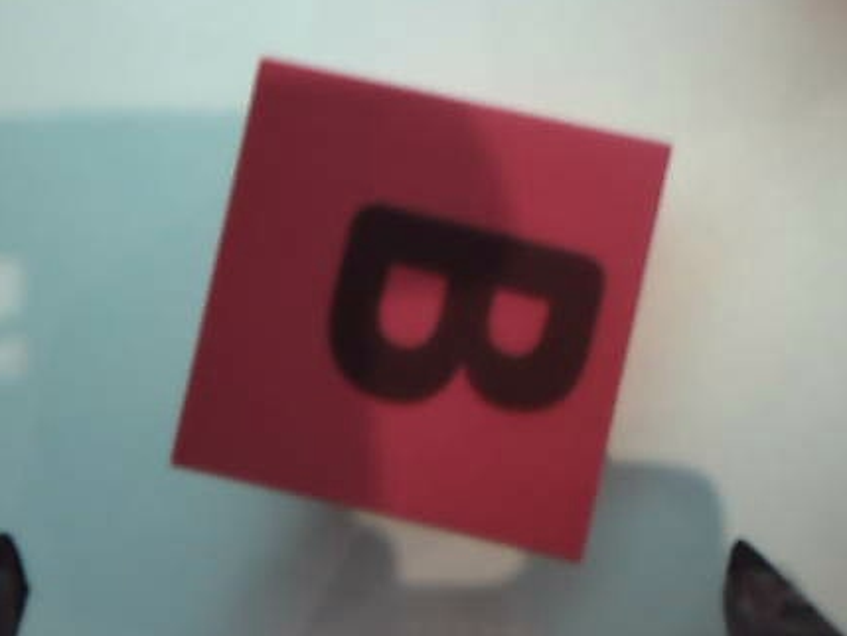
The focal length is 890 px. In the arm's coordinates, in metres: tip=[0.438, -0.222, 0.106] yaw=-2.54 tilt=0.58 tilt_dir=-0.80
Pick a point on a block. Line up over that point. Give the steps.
Block: at (427, 279)
Going straight down, the gripper lands at: (392, 532)
Error right in the image ≈ 0.004 m
Error up in the image ≈ 0.030 m
Image right, in the arm's axes = (cos(yaw), sin(yaw)) = (cos(-2.54), sin(-2.54)) = (-0.824, -0.566)
Image up, in the arm's axes = (-sin(yaw), cos(yaw)) = (0.566, -0.824)
Move = error right × image right + error up × image up = 0.004 × (-0.824, -0.566) + 0.030 × (0.566, -0.824) = (0.014, -0.027) m
New position = tip + move = (0.438, -0.222) + (0.014, -0.027) = (0.452, -0.249) m
Distance to move = √(0.014² + (-0.027)²) = 0.030 m
Lined up already (within 0.02 m)? 0.030 ≥ 0.02, so no
